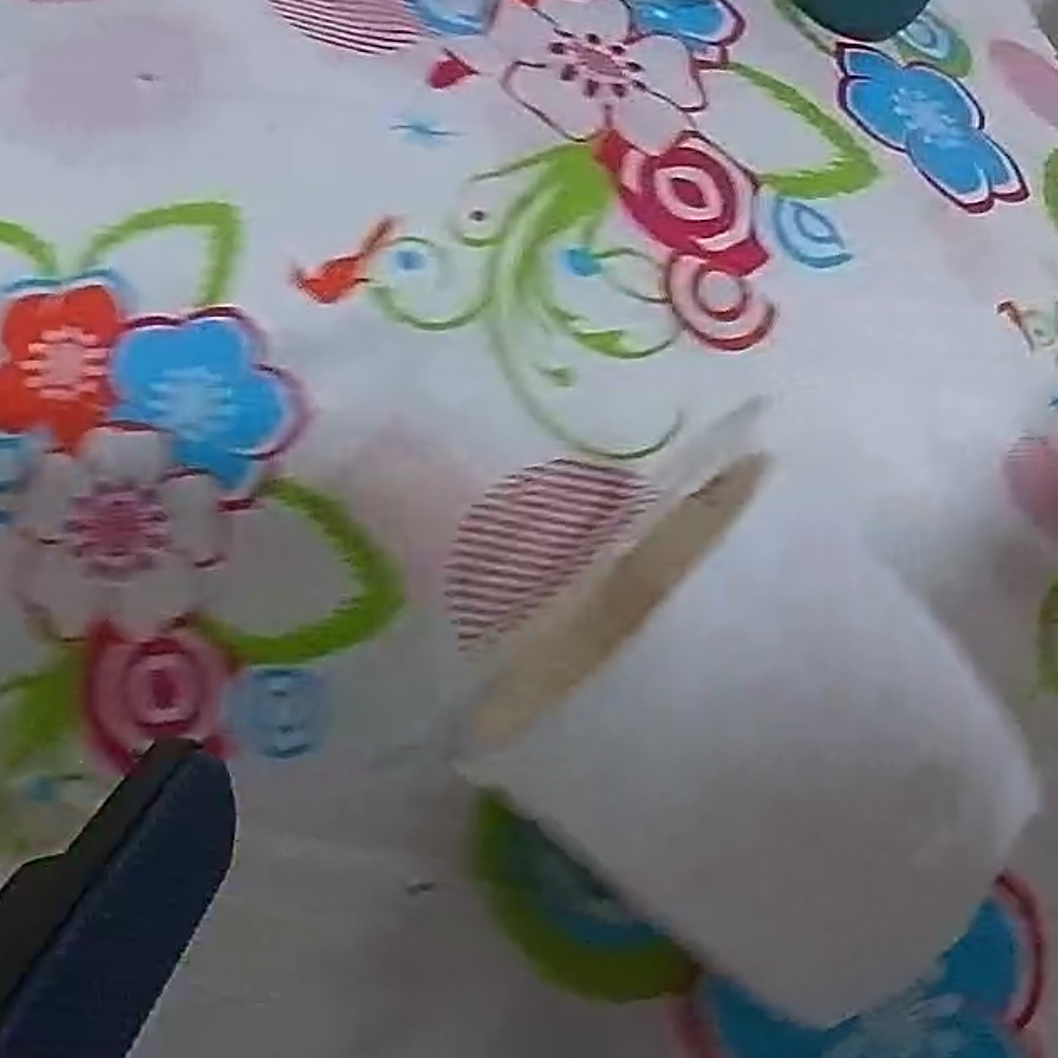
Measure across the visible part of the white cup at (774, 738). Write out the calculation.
Real span ≈ 6.2 cm
Edges: (639, 909), (902, 578)
Apparent span = sqrt((902 - 639)^2 + (909 - 578)^2) = 423 px
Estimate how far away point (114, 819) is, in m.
0.087
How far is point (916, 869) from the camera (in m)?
0.133
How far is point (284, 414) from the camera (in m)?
0.192
